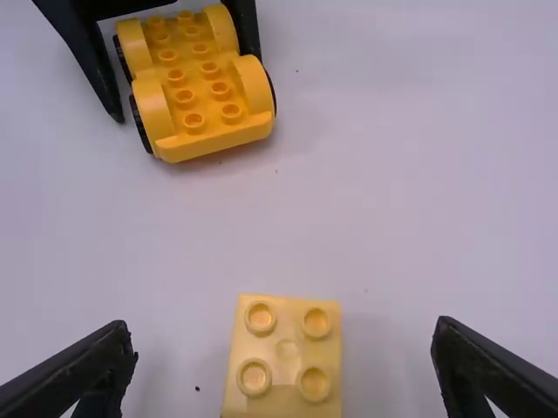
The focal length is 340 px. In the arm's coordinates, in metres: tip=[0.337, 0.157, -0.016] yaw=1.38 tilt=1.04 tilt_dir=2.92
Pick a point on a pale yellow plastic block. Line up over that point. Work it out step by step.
Pale yellow plastic block: pixel (288, 349)
Going straight down, the gripper lands at: (282, 341)
Offset right in the image ≈ 0.002 m
Offset up in the image ≈ -0.003 m
Image right, in the arm's axes = (cos(yaw), sin(yaw)) = (cos(1.38), sin(1.38)) = (0.190, 0.982)
Image up, in the arm's axes = (-sin(yaw), cos(yaw)) = (-0.982, 0.190)
Move = offset right × image right + offset up × image up = 0.002 × (0.190, 0.982) + (-0.003) × (-0.982, 0.190) = (0.003, 0.001) m
Target = tip + move = (0.337, 0.157) + (0.003, 0.001) = (0.340, 0.158) m
Distance to move = √(0.003² + 0.001²) = 0.003 m
Lined up already (within 0.02 m)? 0.003 < 0.02, so yes
